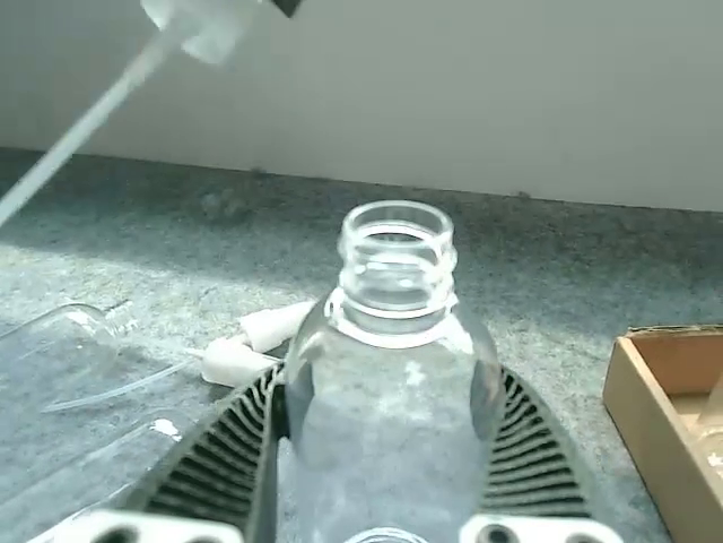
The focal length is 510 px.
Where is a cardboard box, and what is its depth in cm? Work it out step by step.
Position in the image: (681, 355)
Edges: (663, 328), (663, 516)
Apparent size = 516 − 328 = 188 px
Physical size ≈ 8.1 cm
Distance = focal length × physical size / apparent size = 510 × 8.1 / 188 = 22.0 cm
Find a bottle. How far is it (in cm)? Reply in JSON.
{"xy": [395, 395], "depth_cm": 9.7}
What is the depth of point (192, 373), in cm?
27.9
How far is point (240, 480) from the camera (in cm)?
8.7
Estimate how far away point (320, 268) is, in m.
0.359
